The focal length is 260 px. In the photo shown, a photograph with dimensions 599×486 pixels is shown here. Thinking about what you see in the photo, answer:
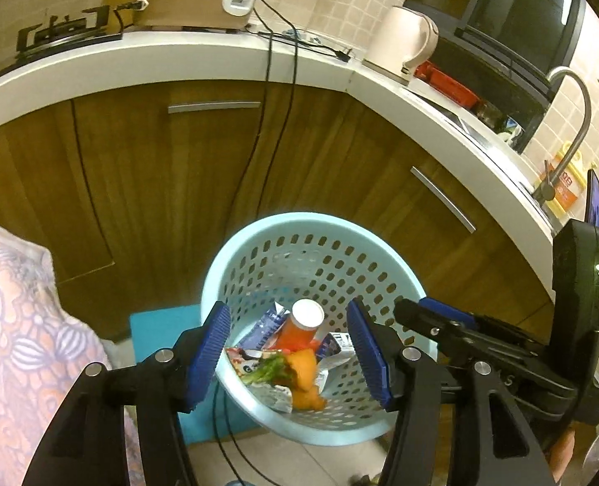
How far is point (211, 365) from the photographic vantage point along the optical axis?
0.086 m

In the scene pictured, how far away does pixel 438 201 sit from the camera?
363mm

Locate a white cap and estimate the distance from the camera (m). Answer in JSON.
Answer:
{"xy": [304, 323], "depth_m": 0.379}

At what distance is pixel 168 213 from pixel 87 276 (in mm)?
225

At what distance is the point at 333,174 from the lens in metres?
0.529

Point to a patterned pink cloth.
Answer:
(8, 319)

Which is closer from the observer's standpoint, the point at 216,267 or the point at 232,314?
the point at 216,267

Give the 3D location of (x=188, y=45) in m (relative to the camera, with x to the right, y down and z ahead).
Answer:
(-0.126, -0.229, 0.206)

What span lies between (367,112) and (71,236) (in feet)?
1.854

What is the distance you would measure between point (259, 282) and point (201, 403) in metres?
0.236

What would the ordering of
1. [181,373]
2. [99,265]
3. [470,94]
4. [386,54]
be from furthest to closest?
[470,94] > [386,54] > [99,265] > [181,373]

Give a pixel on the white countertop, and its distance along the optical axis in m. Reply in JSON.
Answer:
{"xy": [165, 63], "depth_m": 0.208}

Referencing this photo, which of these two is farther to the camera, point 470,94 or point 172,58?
point 470,94

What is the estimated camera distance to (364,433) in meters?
0.169

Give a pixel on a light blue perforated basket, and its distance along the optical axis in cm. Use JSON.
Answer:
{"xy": [310, 221], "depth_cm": 32.2}

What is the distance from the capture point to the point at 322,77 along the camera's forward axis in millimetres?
358

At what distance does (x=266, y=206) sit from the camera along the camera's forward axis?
58.5cm

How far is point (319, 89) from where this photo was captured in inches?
15.36

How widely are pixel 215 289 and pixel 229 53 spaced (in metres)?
0.282

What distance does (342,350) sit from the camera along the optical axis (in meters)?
0.343

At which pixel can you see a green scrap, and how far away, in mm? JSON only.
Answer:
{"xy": [270, 367], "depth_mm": 327}

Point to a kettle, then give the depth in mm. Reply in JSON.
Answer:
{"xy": [405, 38], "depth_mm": 480}

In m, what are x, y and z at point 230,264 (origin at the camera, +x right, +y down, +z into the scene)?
(-0.070, 0.022, 0.251)
